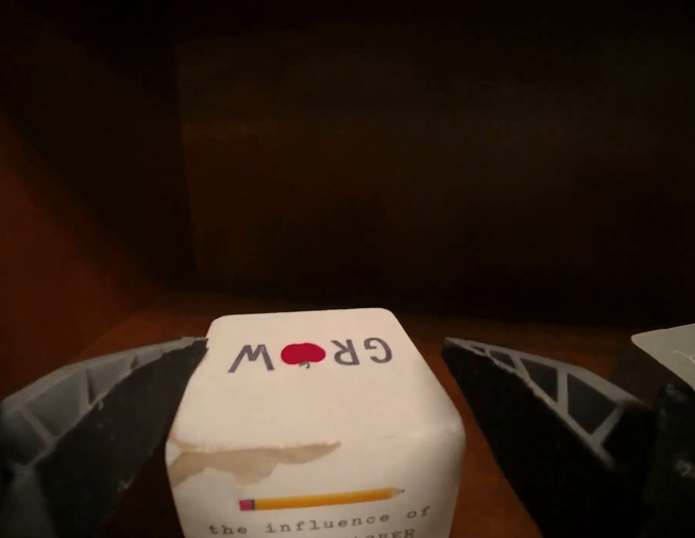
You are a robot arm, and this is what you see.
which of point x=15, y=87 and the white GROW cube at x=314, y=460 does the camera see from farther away Point x=15, y=87.
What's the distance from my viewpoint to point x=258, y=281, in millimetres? The depth is 389mm.
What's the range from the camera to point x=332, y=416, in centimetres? Estimated at 9.7cm.
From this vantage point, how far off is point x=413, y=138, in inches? Maybe 12.4in.
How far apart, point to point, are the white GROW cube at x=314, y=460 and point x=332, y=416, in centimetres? It comes to 1.2cm.
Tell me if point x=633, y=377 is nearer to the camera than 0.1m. Nope.
